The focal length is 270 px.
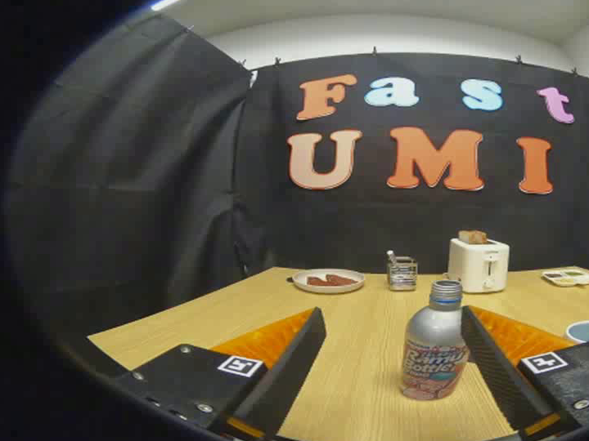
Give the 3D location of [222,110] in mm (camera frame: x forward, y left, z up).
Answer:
(955, 317, 478)

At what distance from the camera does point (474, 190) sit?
2.205 feet

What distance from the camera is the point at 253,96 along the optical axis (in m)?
1.006

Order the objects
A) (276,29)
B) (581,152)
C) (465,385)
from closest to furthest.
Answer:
(465,385), (581,152), (276,29)

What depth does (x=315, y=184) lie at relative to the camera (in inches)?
34.97

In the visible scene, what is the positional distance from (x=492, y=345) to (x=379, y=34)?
142.9 cm

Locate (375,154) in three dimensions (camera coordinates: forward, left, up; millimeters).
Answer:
(801, -247, 242)

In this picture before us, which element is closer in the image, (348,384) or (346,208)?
(348,384)

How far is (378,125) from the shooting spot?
0.796 meters

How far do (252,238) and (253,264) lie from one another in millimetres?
106

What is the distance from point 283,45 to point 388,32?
0.549 m

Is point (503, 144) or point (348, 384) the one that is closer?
point (348, 384)

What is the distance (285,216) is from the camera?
0.935 metres

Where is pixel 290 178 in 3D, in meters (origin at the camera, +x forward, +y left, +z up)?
(0.925, 0.017, 0.165)

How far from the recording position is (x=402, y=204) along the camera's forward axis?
76.8 centimetres

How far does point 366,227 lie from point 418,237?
0.551ft

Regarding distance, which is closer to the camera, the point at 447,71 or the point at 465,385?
the point at 465,385

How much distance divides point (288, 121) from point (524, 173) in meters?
0.850

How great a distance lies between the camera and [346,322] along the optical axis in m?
0.453

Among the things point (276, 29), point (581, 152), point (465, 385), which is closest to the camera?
point (465, 385)

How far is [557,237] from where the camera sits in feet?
1.788

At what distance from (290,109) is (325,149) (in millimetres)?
249

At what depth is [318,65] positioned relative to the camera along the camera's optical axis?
35.19 inches
